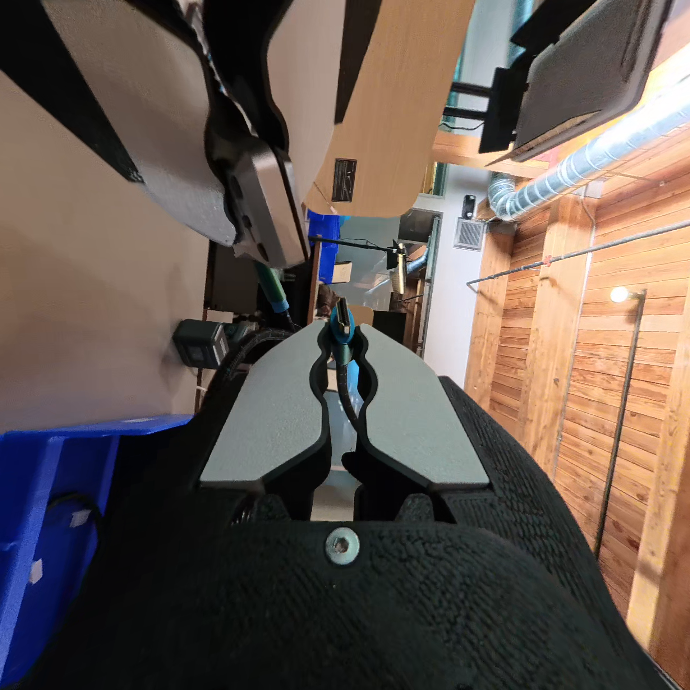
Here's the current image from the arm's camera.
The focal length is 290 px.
> Is it more than 20 ft from the camera to the point at (457, 179)? Write 1 for yes and 0 for no.
0
> Is the point at (676, 491) at a shallower depth than the point at (537, 469)? Write 1 for yes and 0 for no.
0
> What is the direct line distance between the point at (671, 217) and the point at (676, 491)? Use feet.
6.4 ft
> Report the depth value at the point at (613, 263). Use feet.
8.5 ft
> The point at (671, 217) or the point at (64, 379), which one's closer?
the point at (64, 379)
